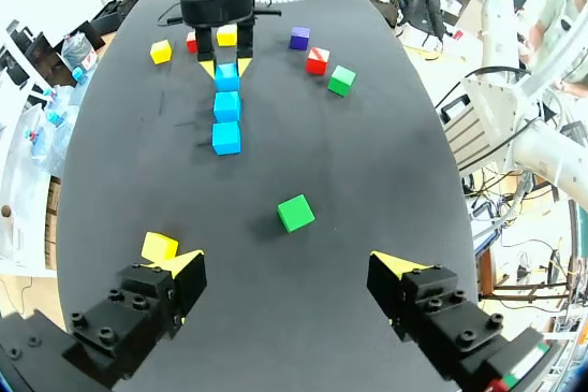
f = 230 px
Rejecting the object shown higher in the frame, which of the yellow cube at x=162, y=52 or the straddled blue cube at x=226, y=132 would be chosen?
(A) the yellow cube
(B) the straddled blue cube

(B)

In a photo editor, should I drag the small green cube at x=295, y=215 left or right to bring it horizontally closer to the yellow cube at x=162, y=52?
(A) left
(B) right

(A)

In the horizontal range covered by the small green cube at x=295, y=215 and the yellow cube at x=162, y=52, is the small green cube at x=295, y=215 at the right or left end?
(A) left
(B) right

(B)

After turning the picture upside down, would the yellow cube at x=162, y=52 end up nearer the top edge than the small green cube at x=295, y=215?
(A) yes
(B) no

(B)

